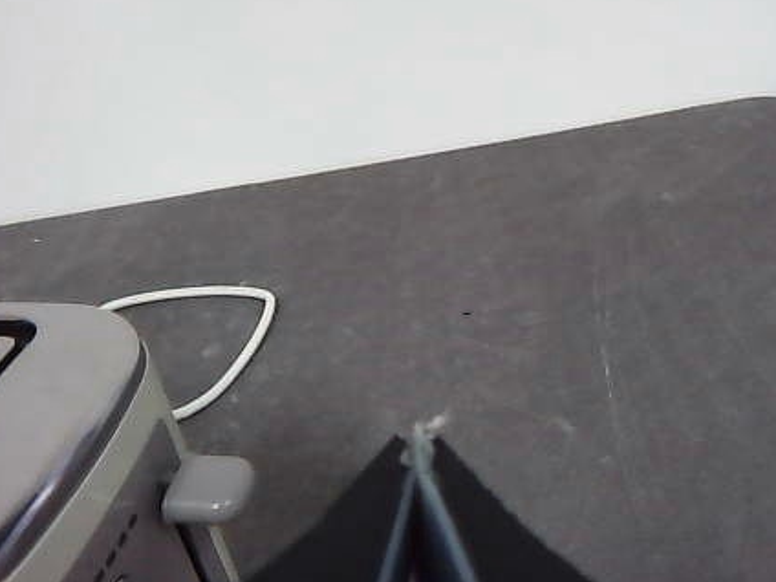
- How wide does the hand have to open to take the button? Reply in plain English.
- The real width of the button is roughly 3.1 centimeters.
